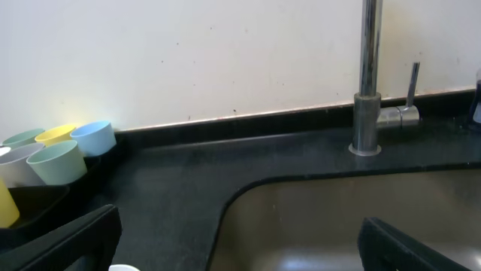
Relative to my fingers, the faucet @ x=373, y=117 is on my right.
Counting only the direction the gripper points, the faucet @ x=373, y=117 is ahead of the jaw tips by 0.271 metres.
